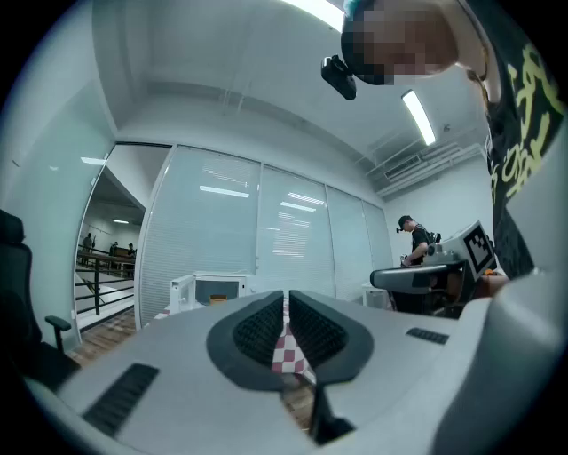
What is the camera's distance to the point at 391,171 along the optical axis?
8.881 ft

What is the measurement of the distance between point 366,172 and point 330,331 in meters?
4.092

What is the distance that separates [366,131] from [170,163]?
325.3 centimetres

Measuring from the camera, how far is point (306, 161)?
2106 mm

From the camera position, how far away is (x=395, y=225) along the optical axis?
9.578ft

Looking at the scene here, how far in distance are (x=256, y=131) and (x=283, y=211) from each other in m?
1.365

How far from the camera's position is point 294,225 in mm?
1662

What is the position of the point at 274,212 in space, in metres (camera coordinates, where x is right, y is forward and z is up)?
(-0.131, 1.579, 0.187)

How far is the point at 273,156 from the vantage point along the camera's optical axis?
1799 millimetres

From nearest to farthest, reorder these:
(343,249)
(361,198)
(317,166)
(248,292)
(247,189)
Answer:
(248,292)
(247,189)
(343,249)
(317,166)
(361,198)

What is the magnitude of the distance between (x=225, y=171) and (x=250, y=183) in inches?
12.90

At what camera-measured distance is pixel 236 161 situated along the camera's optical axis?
1509mm

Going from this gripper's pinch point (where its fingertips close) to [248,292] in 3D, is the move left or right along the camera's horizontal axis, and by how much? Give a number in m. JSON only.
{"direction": "left", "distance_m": 0.257}

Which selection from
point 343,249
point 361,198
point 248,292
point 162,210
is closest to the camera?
point 248,292

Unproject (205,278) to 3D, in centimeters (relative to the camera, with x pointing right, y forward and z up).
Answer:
(-52.0, 76.4, -32.5)

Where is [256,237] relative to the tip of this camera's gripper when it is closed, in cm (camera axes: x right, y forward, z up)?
(-32.2, 128.7, -4.4)

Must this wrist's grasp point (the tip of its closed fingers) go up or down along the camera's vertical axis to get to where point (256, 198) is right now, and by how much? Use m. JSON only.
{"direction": "up", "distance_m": 0.401}

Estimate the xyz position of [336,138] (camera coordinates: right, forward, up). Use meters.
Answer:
(1.078, 2.420, 1.910)

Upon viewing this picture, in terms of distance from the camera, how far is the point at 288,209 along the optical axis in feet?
5.547

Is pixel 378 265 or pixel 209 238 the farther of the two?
pixel 378 265

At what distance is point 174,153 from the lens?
115.9cm

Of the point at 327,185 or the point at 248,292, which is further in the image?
the point at 327,185

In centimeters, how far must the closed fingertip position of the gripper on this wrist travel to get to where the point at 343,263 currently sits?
206.0

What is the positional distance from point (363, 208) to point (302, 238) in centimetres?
179.9

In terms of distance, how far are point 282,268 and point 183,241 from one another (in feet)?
3.415

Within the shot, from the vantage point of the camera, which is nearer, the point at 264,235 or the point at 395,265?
the point at 264,235

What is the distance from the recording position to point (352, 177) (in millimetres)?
2715
